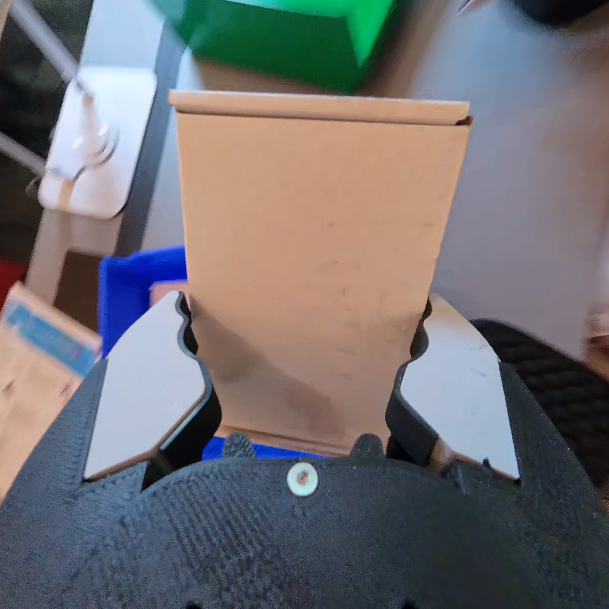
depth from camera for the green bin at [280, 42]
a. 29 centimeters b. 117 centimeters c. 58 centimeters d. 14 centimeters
a
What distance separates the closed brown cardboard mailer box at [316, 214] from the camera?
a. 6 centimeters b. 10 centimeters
b
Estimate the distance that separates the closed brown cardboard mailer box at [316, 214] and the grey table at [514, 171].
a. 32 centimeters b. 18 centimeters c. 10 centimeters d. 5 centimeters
a
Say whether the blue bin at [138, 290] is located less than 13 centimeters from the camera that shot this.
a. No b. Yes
a
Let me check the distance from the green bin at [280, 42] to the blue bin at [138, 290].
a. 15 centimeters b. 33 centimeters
b
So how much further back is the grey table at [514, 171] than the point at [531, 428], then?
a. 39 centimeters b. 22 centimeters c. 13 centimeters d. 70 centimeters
b
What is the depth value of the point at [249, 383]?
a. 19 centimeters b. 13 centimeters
b
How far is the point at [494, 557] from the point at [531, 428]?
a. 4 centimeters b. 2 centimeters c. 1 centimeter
a
